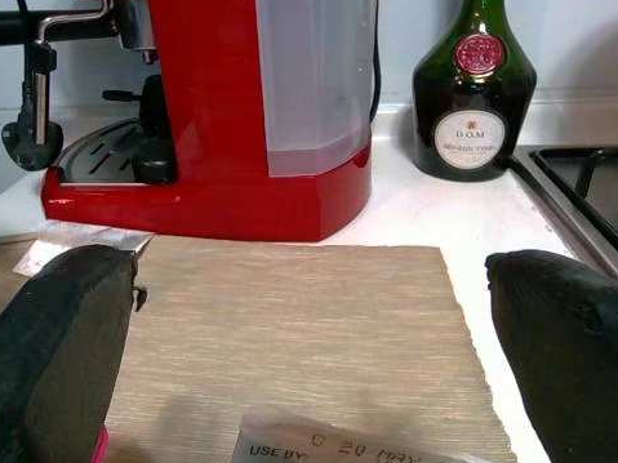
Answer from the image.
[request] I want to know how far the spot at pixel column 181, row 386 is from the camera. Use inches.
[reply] 9.8
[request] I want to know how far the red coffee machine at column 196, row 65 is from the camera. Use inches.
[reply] 12.7
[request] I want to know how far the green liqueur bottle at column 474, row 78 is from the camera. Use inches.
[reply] 16.3
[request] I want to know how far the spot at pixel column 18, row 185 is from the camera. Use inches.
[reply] 18.7
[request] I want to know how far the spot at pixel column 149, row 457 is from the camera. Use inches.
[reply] 8.4
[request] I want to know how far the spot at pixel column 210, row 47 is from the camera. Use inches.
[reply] 12.4
